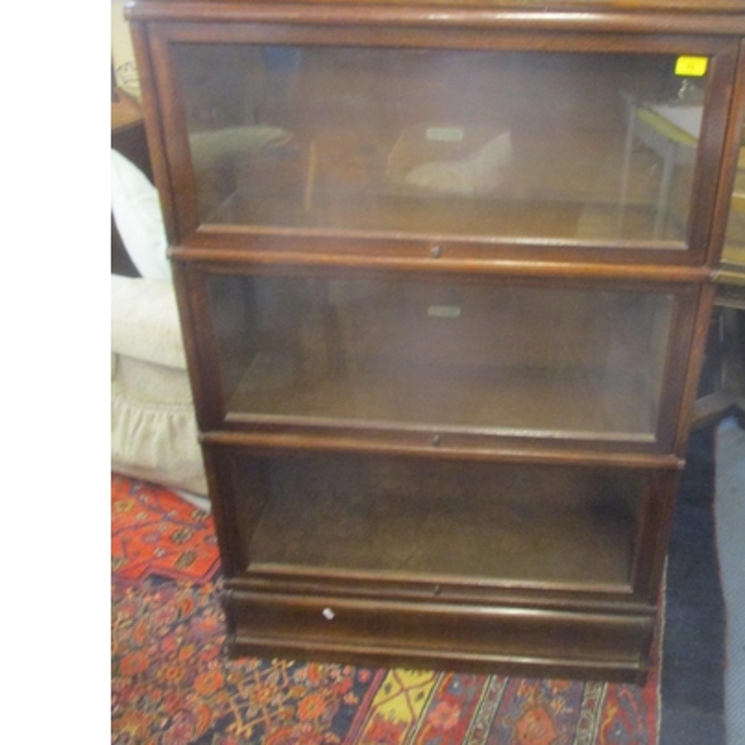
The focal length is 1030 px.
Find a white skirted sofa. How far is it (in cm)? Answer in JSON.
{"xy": [148, 348], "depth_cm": 191.3}
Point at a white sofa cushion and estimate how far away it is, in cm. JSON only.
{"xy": [139, 219], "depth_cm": 189.1}
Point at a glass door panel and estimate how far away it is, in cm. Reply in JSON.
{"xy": [446, 139], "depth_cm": 151.2}
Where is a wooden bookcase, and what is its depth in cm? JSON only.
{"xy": [446, 280], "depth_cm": 149.3}
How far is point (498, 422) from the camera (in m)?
1.643
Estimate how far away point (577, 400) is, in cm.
168.0
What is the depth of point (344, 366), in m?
1.738
